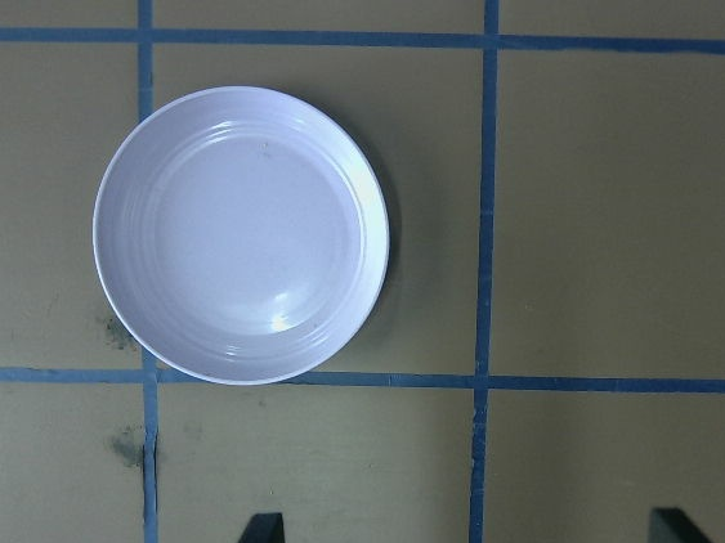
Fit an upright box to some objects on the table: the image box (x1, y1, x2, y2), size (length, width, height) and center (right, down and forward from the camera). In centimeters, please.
1. white plate: [93, 86, 389, 385], [19.3, 19.0, 2.6], [-8.1, -2.3, 42.4] cm

